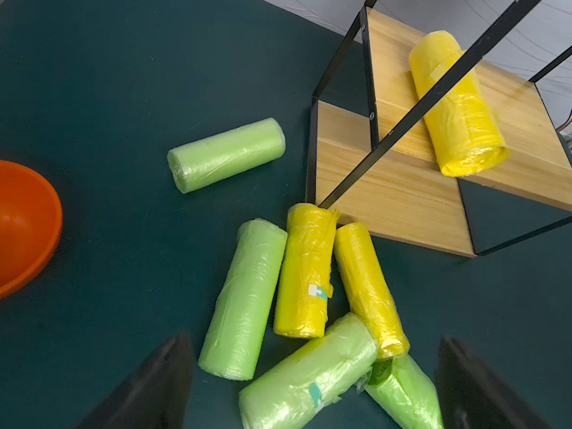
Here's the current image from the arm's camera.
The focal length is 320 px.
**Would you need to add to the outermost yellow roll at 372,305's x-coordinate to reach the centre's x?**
No.

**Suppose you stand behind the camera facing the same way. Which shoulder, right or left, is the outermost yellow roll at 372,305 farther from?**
Left.

